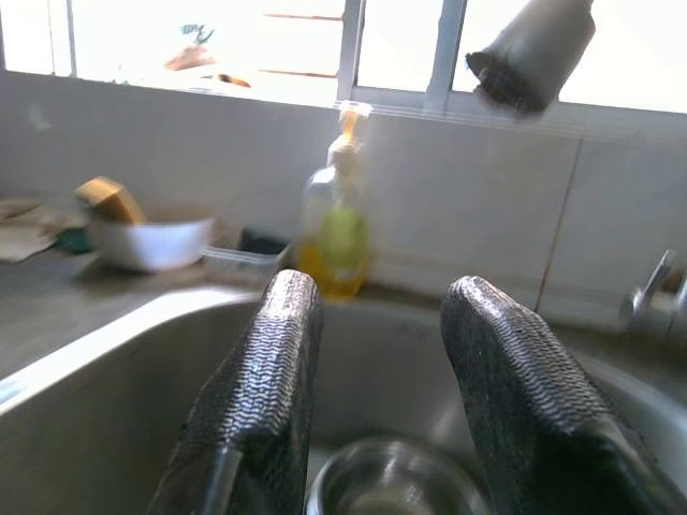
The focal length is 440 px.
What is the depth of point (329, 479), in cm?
42.1
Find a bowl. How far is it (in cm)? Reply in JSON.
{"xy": [380, 476], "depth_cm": 44.7}
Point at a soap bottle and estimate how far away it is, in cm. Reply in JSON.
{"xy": [335, 247], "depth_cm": 43.2}
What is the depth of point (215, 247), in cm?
49.0
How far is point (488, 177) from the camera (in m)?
0.453
